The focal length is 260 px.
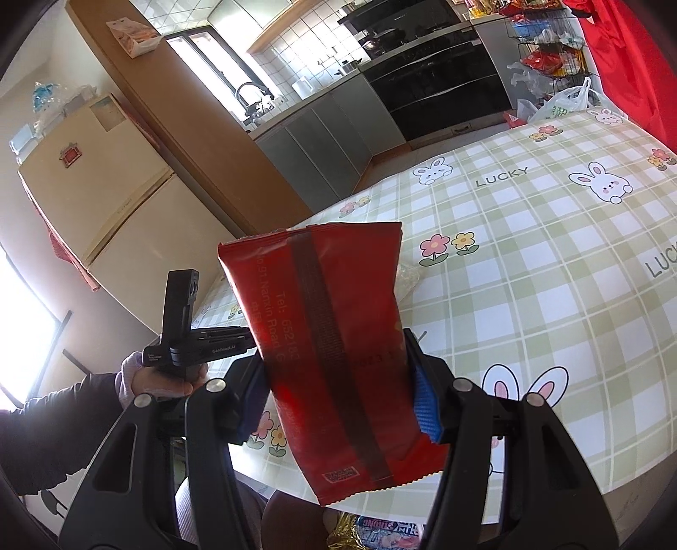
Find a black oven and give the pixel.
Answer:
(436,81)

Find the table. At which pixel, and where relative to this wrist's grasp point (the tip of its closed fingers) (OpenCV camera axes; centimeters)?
(550, 296), offset (18.9, -1.3, 4.7)

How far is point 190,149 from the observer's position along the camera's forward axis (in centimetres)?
75.7

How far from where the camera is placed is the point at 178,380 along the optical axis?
22.9cm

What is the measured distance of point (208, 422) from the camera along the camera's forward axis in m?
0.060

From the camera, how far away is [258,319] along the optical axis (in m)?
0.100

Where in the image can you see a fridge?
(106,199)

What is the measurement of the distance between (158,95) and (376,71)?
4.801 ft

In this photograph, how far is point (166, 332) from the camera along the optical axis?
0.751 ft

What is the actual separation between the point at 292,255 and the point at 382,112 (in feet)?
6.657

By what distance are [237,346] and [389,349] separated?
7.87 inches

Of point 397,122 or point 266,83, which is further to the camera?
point 266,83

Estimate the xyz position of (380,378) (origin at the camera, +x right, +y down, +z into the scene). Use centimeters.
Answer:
(1.7, 4.4, 9.9)

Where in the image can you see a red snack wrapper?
(334, 339)

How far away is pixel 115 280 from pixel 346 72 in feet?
7.611

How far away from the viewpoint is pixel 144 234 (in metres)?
0.663

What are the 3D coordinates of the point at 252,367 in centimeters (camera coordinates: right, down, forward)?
(-3.4, 3.8, 9.4)

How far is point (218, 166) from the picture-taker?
33.28 inches

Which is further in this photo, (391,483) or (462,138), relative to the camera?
(462,138)

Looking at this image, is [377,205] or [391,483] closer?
[391,483]

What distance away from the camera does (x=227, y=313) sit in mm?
560
